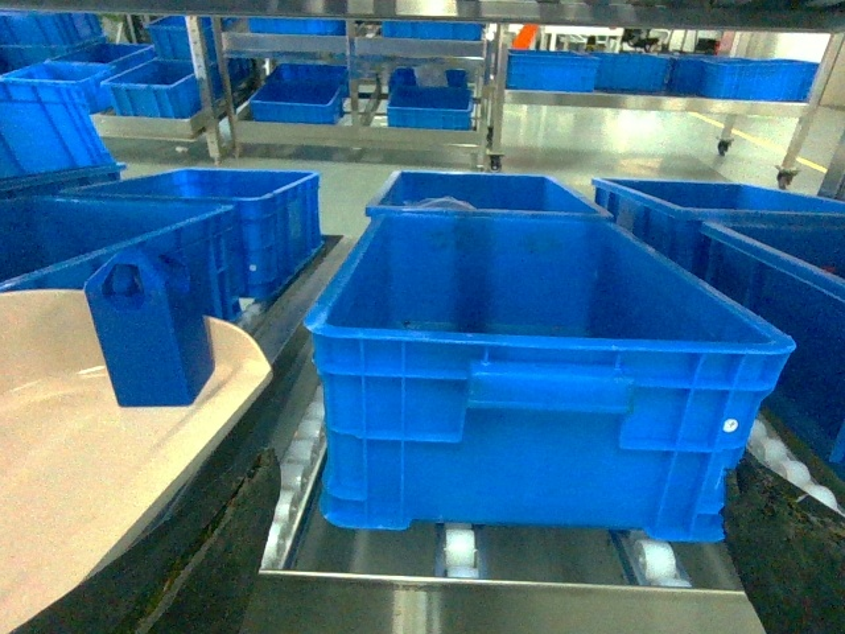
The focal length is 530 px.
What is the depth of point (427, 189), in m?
1.11
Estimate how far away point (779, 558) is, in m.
0.08
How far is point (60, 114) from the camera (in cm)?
100.5
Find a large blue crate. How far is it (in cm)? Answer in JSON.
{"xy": [523, 370], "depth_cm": 32.6}
